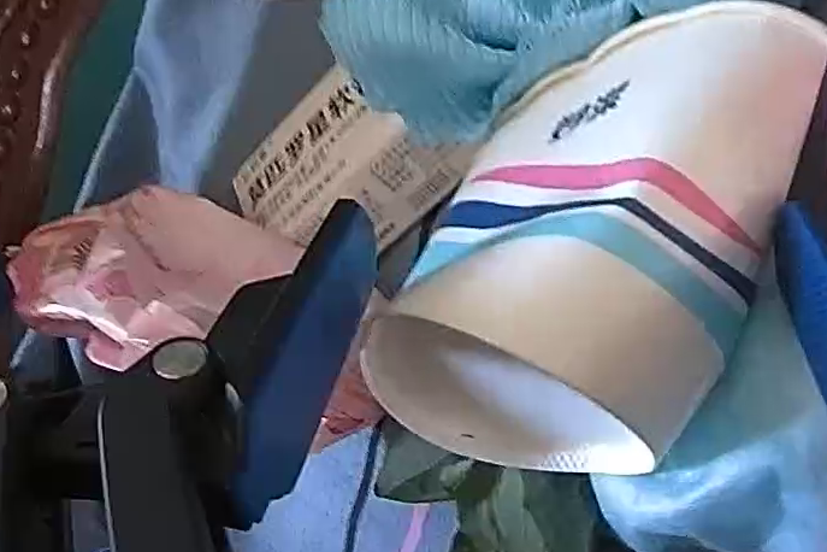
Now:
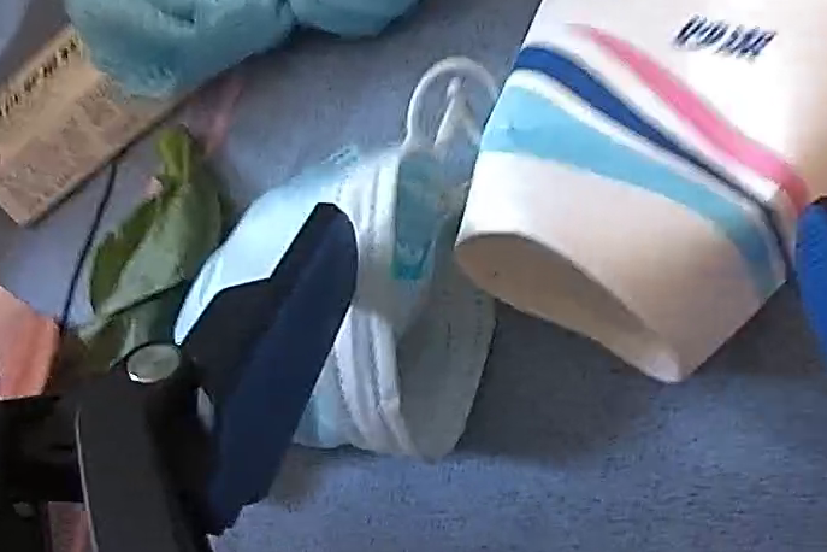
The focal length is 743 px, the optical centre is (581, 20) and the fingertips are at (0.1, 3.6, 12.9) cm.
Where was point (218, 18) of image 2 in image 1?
[550, 46]
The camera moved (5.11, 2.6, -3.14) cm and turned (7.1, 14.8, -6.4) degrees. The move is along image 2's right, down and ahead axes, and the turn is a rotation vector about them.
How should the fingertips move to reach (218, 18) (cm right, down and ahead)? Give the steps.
Same point in image 1: (550, 46)
Lens distortion: too large to triangulate
Estimated depth ≈ 18.9 cm
Right of the camera ≈ -10.1 cm
Down from the camera ≈ 0.0 cm
Offset = (right, down, depth) - fingertips = (-10.1, 0.0, 18.9) - (0.1, 3.6, 12.9) = (-10.2, -3.6, 6.0) cm
Would closing now pinch that exact spot? no
